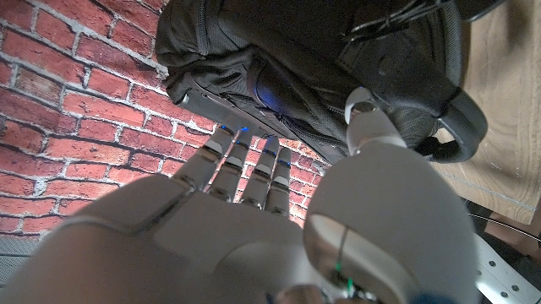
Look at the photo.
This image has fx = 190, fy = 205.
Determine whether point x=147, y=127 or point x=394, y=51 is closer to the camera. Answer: point x=394, y=51
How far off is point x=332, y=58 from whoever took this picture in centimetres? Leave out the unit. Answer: 13.2
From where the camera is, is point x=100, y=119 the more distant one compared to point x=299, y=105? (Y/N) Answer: Y
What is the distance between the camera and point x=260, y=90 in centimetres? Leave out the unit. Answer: 18.4
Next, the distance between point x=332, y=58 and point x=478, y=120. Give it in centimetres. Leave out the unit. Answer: 12.5
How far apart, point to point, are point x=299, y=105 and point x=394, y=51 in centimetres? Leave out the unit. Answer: 7.7
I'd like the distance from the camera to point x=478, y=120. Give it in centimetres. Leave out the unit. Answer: 14.7
